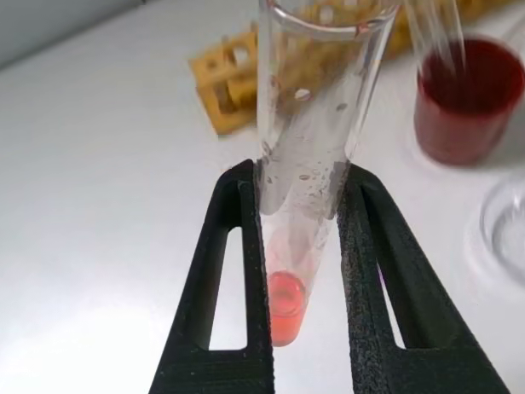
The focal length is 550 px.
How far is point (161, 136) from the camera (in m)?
0.57
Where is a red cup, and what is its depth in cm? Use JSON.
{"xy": [458, 140], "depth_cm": 44.3}
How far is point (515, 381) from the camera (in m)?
0.42
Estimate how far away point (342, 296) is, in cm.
46.9
